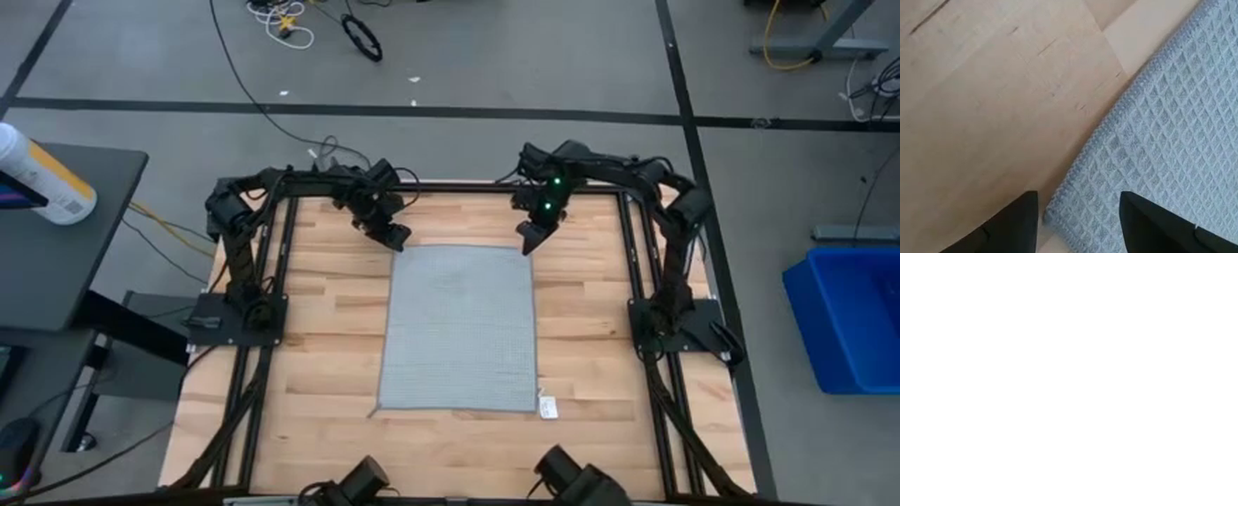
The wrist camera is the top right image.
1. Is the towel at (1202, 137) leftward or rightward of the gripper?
right
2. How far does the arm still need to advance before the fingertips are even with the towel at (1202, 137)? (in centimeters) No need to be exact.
5 cm
